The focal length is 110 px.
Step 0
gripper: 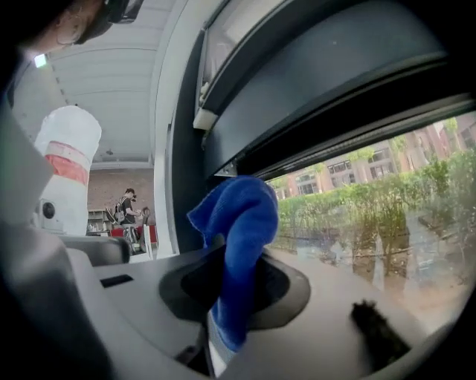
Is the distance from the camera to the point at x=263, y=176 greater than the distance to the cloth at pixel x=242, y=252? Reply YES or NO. YES
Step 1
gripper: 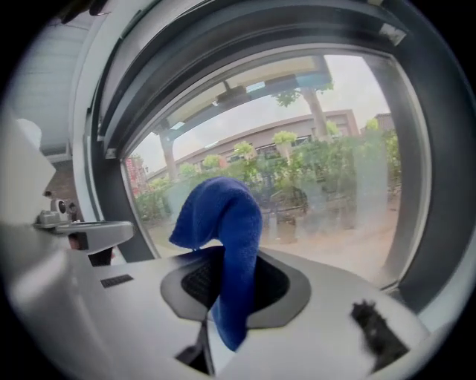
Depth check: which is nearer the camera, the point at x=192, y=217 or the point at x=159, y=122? Of the point at x=192, y=217 and the point at x=159, y=122, the one in front from the camera's view is the point at x=192, y=217.
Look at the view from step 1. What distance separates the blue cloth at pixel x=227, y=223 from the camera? The blue cloth at pixel x=227, y=223 is at a depth of 7.8 cm.
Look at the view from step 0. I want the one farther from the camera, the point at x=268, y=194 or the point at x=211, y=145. Seen from the camera, of the point at x=268, y=194 and the point at x=211, y=145 the further one is the point at x=211, y=145.
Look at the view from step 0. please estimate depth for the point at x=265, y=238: Judging by eye, the point at x=265, y=238 is 7.7 cm from the camera.
